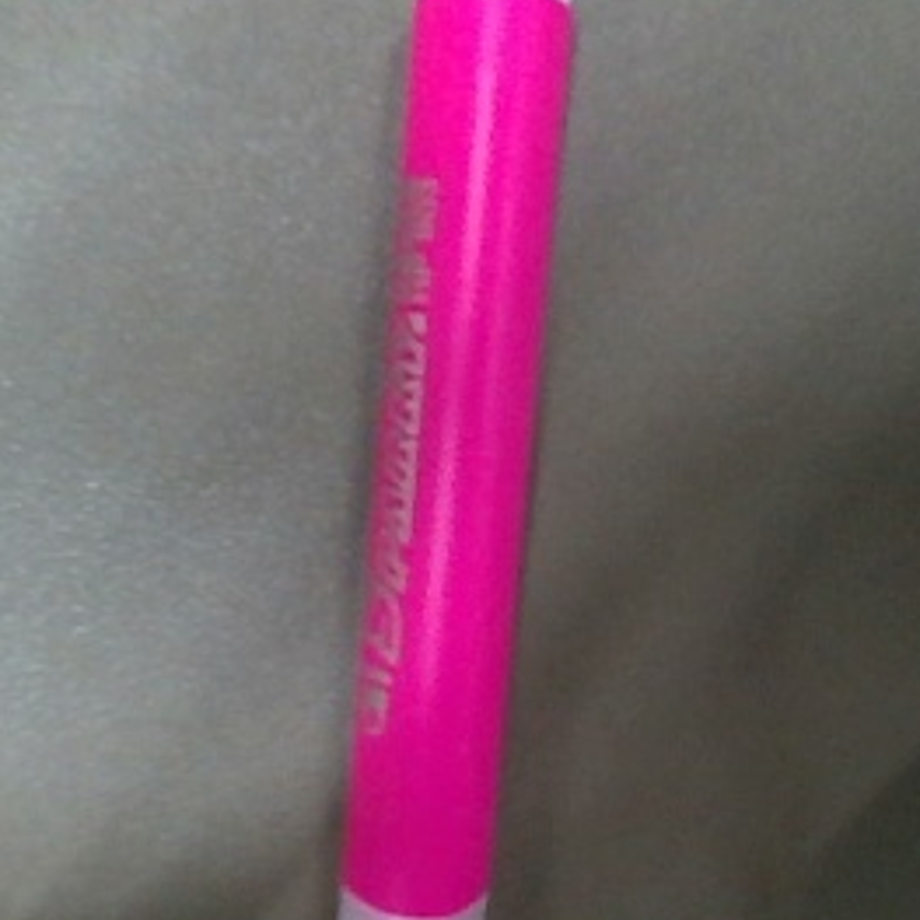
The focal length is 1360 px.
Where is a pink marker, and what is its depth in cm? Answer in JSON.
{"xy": [491, 33], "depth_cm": 12.7}
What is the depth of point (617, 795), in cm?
14.9
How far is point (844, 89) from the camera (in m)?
0.14
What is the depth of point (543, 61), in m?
0.13
